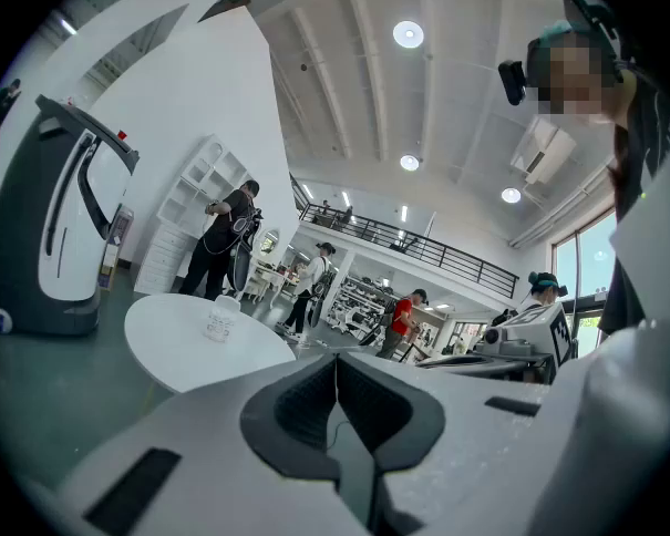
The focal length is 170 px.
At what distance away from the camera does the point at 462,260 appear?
456.7 centimetres

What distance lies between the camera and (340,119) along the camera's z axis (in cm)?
487.6

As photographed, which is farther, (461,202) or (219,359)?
(461,202)

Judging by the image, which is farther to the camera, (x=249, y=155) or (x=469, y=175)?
(x=469, y=175)

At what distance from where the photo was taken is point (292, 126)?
569.5 centimetres

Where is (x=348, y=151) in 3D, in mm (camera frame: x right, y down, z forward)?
(559, -4858, 6150)

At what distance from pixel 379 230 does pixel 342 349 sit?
4313mm

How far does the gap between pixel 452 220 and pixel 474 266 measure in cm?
208.6

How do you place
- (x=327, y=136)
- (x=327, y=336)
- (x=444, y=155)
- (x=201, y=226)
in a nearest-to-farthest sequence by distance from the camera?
(x=201, y=226) < (x=327, y=336) < (x=444, y=155) < (x=327, y=136)

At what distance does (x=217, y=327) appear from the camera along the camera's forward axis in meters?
0.38

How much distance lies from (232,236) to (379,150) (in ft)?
21.20

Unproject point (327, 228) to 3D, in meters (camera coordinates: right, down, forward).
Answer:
(-0.266, -1.364, 5.695)

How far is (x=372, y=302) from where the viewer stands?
4.94 m

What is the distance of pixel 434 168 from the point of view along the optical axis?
16.594ft

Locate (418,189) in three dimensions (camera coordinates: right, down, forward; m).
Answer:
(3.201, -3.026, 5.775)

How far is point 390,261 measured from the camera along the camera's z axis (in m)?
4.90

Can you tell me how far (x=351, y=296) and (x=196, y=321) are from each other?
190.05 inches

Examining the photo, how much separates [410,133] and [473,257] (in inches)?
178.68

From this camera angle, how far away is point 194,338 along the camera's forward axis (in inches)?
13.22

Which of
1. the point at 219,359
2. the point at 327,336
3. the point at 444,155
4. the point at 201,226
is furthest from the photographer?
the point at 444,155

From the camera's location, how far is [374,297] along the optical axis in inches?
198.95

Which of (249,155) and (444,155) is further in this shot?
(444,155)

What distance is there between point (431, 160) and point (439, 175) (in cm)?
71.7
